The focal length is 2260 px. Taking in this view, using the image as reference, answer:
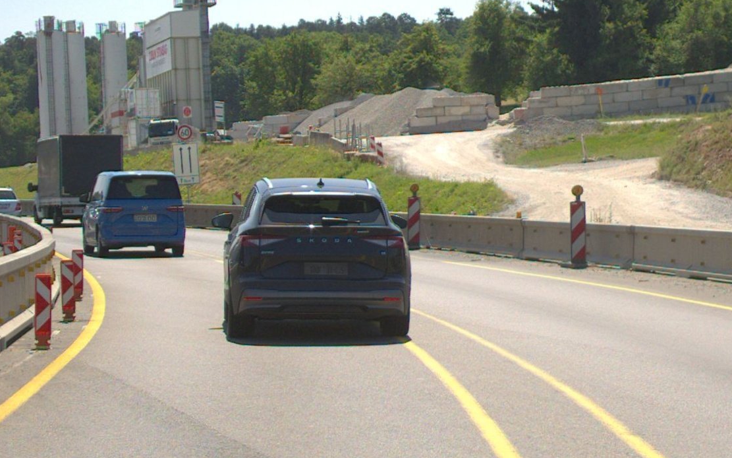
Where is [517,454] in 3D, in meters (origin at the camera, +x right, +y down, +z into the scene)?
(0.87, 1.28, 12.92)

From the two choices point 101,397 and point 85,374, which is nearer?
point 101,397

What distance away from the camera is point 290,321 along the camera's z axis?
21642 millimetres

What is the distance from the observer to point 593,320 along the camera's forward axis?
2545 cm

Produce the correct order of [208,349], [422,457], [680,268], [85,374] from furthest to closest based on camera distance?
[680,268] > [208,349] > [85,374] > [422,457]

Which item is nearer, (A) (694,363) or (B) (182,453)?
(B) (182,453)

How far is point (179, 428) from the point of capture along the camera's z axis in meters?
14.2

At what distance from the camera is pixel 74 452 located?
13.1 m

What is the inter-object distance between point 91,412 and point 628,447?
4.03 meters

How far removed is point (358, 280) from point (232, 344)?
1.47 meters

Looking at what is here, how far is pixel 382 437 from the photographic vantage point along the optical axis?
45.3ft

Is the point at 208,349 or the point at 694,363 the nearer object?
the point at 694,363

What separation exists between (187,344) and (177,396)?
18.3ft

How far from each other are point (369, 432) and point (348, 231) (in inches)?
288

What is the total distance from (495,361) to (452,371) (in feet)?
3.72

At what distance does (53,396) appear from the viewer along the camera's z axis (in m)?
16.3

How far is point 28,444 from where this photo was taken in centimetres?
1347

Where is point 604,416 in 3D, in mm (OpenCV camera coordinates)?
(1584, 1234, 14991)

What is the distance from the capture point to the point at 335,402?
52.1ft

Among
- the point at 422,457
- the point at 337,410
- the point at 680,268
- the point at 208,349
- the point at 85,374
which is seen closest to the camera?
the point at 422,457

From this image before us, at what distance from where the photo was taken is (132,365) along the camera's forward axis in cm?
1907

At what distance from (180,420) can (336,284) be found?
6560 mm

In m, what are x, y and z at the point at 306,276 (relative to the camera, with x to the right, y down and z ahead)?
(-0.56, 0.44, 21.19)
